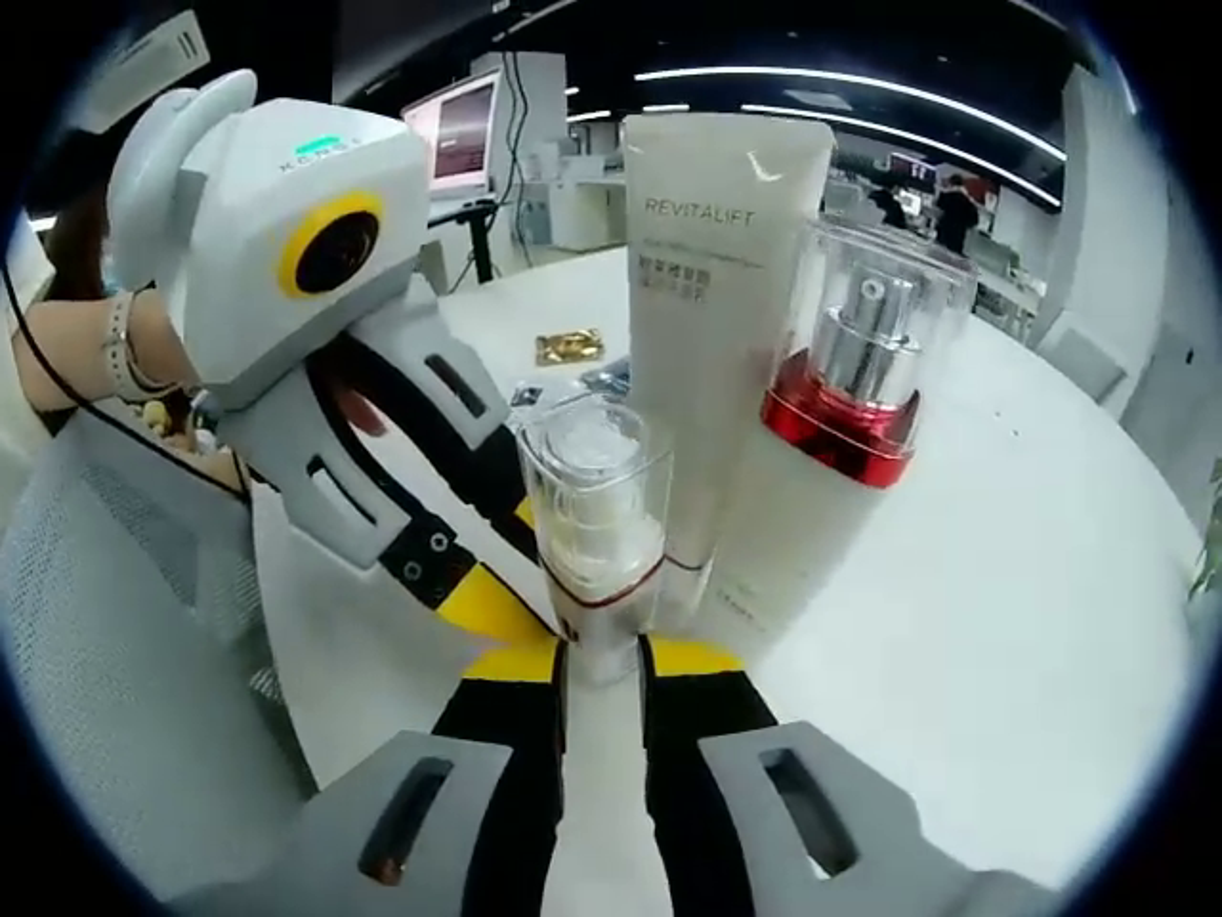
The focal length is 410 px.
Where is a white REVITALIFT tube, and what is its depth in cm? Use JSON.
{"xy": [716, 325], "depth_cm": 9.8}
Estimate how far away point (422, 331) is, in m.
0.12
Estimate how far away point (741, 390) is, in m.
0.10
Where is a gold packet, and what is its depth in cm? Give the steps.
Position in the image: (569, 346)
Edges: (536, 350), (604, 344)
Size in the image = √((604 - 536)² + (350 - 344)²) = 68 px
Physical size ≈ 6.7 cm
Depth = focal length × physical size / size in the image = 410 × 6.7 / 68 = 40.4 cm
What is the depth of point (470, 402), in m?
0.13
